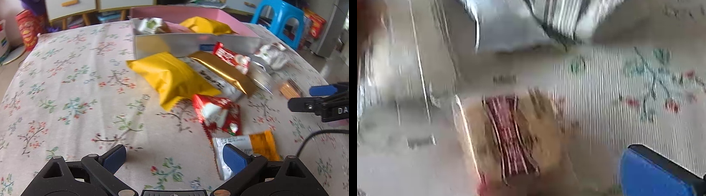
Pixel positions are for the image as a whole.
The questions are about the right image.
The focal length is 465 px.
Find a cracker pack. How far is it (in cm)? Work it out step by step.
Location: (509, 139)
Edges: (466, 156), (565, 132)
Apparent size = sqrt((565 - 466)^2 + (156 - 132)^2) = 102 px
True size ≈ 3.8 cm
Depth = focal length * true size / apparent size = 465 * 3.8 / 102 = 17.3 cm
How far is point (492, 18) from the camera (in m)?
0.224
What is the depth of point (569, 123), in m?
0.196
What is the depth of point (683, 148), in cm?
18.1
